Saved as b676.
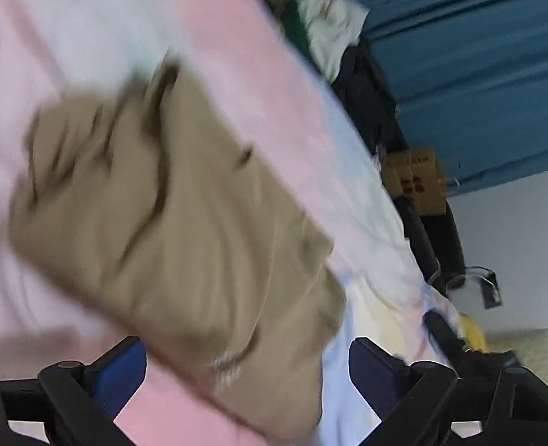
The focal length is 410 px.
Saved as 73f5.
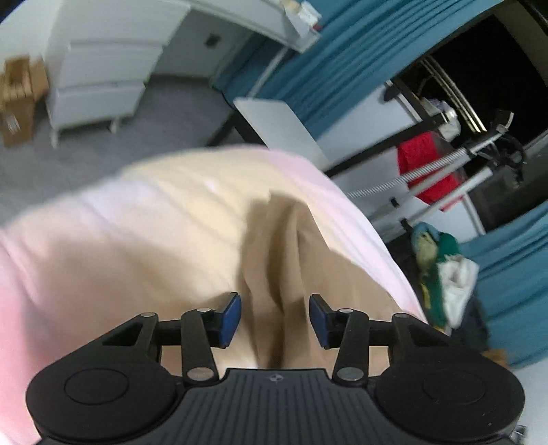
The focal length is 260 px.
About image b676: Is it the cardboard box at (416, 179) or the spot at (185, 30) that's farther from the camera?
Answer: The cardboard box at (416, 179)
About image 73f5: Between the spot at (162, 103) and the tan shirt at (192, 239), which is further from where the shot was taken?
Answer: The spot at (162, 103)
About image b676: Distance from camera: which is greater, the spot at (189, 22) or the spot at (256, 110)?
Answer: The spot at (256, 110)
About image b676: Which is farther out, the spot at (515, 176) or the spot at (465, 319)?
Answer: The spot at (515, 176)
